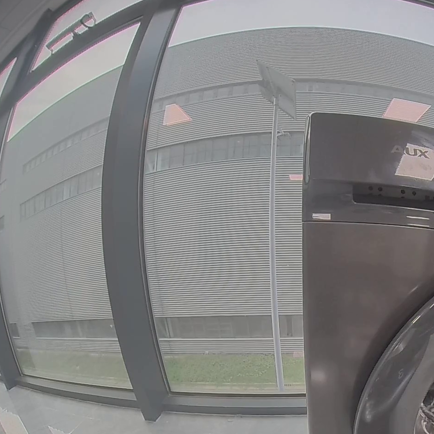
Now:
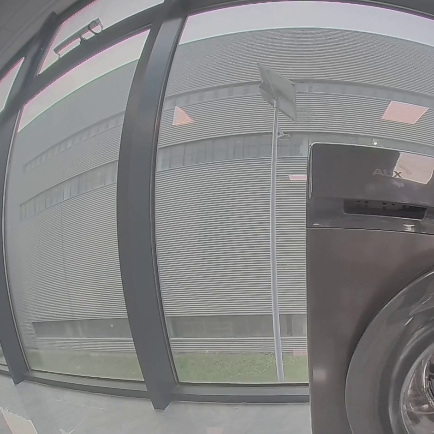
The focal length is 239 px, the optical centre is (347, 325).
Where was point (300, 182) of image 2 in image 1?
[300, 181]
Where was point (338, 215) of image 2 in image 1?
[342, 203]
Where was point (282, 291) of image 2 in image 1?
[283, 291]
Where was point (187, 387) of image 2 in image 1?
[179, 396]
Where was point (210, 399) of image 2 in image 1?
[203, 409]
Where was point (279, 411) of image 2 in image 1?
[277, 424]
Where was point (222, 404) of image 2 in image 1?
[216, 416]
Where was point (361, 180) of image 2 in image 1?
[375, 159]
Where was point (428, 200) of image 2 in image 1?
out of view
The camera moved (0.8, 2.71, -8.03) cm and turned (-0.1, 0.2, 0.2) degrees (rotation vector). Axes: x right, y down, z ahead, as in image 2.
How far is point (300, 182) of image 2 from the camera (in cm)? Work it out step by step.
Match in image 1: (300, 181)
Lens distortion: too large to triangulate
Depth by eye ≈ 85.4 cm
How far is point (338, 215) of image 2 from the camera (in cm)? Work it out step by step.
Match in image 1: (342, 203)
Lens distortion: too large to triangulate
Depth by eye ≈ 30.6 cm
